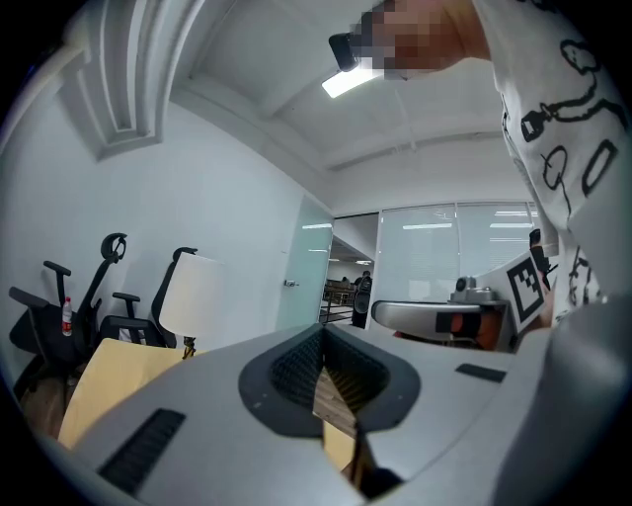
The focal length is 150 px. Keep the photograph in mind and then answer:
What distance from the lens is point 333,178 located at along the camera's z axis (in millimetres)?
2855

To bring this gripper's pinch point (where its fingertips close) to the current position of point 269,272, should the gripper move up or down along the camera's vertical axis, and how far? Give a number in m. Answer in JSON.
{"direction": "down", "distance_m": 0.196}

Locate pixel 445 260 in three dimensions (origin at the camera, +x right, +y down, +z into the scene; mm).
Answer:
(1522, 103, 1456)

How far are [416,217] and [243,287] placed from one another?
91.51 inches

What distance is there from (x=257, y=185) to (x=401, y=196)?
6.570 feet

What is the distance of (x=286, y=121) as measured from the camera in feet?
6.157

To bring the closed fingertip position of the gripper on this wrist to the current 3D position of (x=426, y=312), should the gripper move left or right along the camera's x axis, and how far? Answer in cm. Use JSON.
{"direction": "right", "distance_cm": 8.0}

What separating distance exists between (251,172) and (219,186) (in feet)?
1.404

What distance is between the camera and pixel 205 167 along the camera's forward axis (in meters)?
1.159

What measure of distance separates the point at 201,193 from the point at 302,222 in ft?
4.363

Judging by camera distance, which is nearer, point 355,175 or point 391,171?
point 391,171

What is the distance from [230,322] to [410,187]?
2.938 metres

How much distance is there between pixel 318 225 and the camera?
7.824ft

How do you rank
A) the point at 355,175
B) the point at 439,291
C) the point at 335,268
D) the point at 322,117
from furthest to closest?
the point at 335,268 > the point at 355,175 > the point at 322,117 > the point at 439,291

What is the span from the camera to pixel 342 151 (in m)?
2.344

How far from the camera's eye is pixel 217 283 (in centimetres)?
31.2

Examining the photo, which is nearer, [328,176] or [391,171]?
[391,171]

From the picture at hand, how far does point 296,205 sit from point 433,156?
2286mm

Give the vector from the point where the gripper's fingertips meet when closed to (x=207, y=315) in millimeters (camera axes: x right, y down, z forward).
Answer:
(-250, 88, 161)

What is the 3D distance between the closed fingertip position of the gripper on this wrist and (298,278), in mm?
2024

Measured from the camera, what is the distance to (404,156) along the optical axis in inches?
81.13

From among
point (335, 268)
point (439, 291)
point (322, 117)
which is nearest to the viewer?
point (439, 291)

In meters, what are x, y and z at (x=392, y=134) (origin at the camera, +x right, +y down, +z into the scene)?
(1.148, -1.801, 1.808)

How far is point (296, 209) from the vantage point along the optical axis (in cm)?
206.5

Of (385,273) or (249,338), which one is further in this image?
(385,273)

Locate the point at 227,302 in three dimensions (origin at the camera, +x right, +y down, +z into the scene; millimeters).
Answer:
(-935, 531, 1366)

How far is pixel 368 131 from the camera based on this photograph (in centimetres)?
195.8
